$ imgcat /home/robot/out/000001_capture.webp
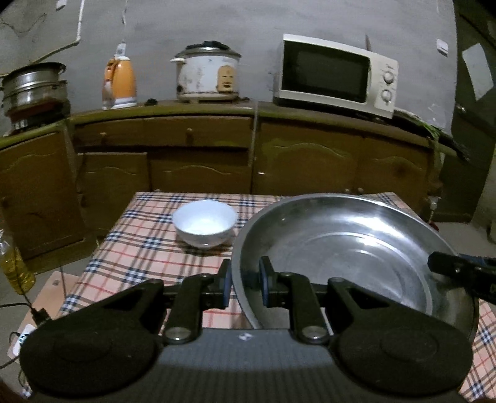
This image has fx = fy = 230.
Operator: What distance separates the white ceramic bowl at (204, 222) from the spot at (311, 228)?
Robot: approx 32 centimetres
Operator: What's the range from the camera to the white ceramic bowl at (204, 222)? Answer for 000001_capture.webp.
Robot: It's about 50 centimetres away.
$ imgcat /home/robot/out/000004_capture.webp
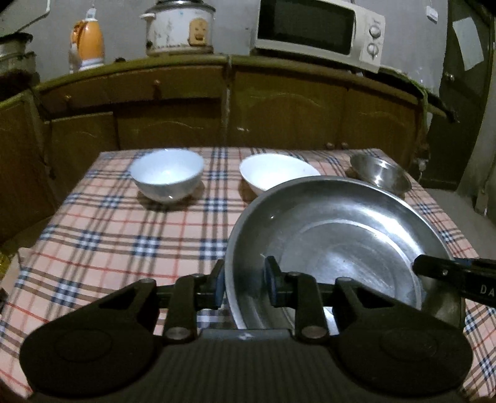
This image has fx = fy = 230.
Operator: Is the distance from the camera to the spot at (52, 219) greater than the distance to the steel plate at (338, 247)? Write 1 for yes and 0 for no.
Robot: 1
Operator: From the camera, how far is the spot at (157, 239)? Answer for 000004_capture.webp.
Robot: Around 33 centimetres.
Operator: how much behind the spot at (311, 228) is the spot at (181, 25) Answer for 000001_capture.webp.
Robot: About 69 centimetres further away.
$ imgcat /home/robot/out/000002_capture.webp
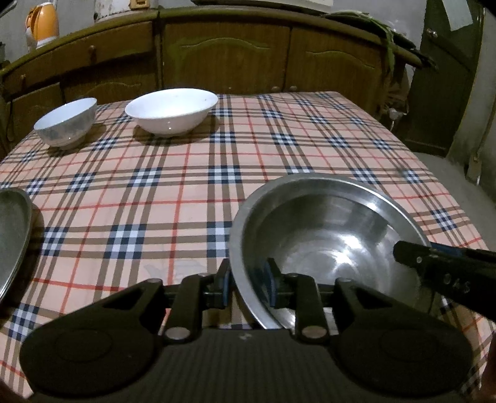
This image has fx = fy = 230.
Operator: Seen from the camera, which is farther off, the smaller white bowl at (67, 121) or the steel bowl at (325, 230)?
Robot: The smaller white bowl is further.
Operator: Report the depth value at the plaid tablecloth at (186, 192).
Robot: Somewhere near 25 centimetres.
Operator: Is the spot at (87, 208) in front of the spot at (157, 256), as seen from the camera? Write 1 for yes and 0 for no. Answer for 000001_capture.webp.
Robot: 0
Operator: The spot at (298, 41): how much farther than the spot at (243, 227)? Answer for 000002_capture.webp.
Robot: by 39 centimetres
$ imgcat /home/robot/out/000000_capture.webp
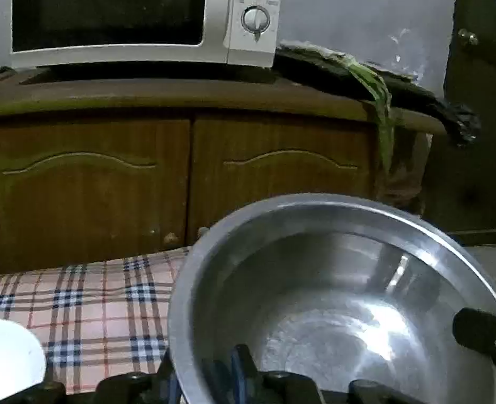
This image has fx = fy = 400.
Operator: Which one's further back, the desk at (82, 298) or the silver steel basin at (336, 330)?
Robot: That would be the desk.
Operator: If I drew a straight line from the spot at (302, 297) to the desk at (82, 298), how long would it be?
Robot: My estimate is 38 centimetres.
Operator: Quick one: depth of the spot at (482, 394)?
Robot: 15 centimetres, roughly.
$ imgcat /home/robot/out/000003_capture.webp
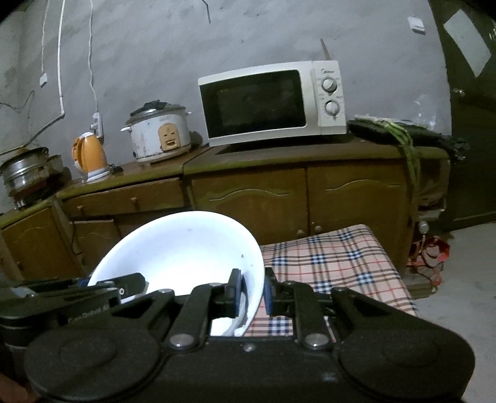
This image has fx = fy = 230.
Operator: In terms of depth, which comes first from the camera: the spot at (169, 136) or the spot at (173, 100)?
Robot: The spot at (169, 136) is closer to the camera.
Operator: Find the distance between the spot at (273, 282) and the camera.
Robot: Roughly 11 centimetres from the viewpoint.
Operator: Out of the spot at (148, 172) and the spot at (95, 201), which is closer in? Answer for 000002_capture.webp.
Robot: The spot at (95, 201) sits closer.
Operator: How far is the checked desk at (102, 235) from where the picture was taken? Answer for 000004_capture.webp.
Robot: The checked desk at (102, 235) sits about 32 centimetres away.
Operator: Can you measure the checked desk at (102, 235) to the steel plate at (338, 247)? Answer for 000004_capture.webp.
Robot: It's about 34 centimetres.
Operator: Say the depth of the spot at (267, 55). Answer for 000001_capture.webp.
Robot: It's about 100 centimetres away.
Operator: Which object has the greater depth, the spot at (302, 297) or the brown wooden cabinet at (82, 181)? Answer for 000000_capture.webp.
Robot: Looks like the brown wooden cabinet at (82, 181).
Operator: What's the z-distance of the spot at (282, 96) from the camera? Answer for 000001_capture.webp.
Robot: About 74 centimetres from the camera.
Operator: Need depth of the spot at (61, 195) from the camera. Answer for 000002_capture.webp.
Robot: Looks like 24 centimetres.
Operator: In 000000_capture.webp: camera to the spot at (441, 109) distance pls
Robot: It's about 78 centimetres away.
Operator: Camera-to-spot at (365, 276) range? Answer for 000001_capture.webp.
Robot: I'd estimate 19 centimetres.
